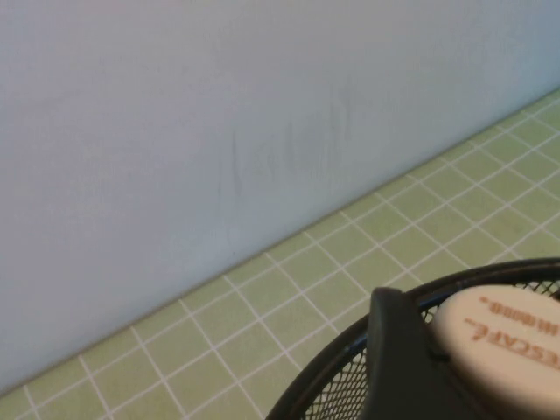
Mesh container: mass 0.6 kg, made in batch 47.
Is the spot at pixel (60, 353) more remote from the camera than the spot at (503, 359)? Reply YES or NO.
YES

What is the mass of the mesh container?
0.6 kg

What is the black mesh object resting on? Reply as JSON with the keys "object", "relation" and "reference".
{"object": "black mesh object", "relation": "on", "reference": "green surface with a pale grid"}

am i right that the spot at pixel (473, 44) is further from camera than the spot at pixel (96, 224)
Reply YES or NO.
YES

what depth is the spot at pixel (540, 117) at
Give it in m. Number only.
0.649

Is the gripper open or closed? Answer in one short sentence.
I can't tell from this view, because the gripper's jaws aren't clearly visible.

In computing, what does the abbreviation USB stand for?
Universal Serial Bus

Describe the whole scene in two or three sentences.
A green surface with pale grid lines runs diagonally across the picture, with a plain whitish panel behind it. At the lower right is part of a black mesh container with a round rim. A peach-coloured rounded top with upside-down lettering and a dark shape beside it are in front of the container.

